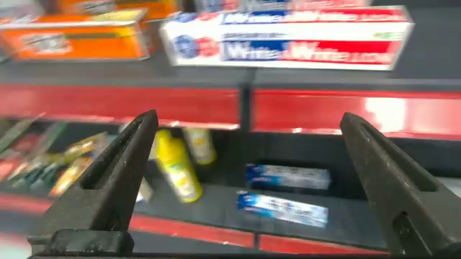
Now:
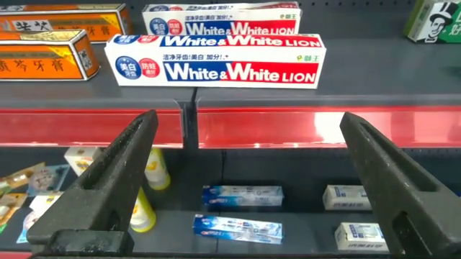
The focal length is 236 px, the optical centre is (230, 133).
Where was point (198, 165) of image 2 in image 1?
[243, 142]
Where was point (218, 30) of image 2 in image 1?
[278, 4]
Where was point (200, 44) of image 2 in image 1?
[262, 21]
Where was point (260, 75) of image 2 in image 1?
[325, 55]
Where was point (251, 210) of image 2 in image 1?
[295, 191]
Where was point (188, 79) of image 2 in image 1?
[247, 59]
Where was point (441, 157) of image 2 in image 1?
out of view
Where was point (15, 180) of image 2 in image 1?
[84, 146]
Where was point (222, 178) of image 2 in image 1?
[267, 156]
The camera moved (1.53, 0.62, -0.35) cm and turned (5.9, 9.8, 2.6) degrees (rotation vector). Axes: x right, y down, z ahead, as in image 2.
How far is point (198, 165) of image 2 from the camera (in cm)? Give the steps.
In image 1: (243, 142)
Lens distortion: small
With the camera's turn undone = (243, 142) rotated by (-5.9, -9.8, -2.6) degrees = (203, 167)
Disparity in x = 203 − 198 = 5 px, too small to triangulate
Depth ≈ 68.8 cm
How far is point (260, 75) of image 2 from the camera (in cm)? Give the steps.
In image 1: (325, 55)
Lens distortion: small
With the camera's turn undone = (325, 55) rotated by (-5.9, -9.8, -2.6) degrees = (276, 81)
Disparity in x = 276 − 260 = 16 px
Pixels from centre = 276 − 230 = 46 px
Depth = (focal length × move right − pixels from centre × move ahead) / disparity = (236 × 1.53 − 46 × (-0.35)) / 16 = (361.08 − (-16.1)) / 16 = 377.18 / 16 = 23.6 cm
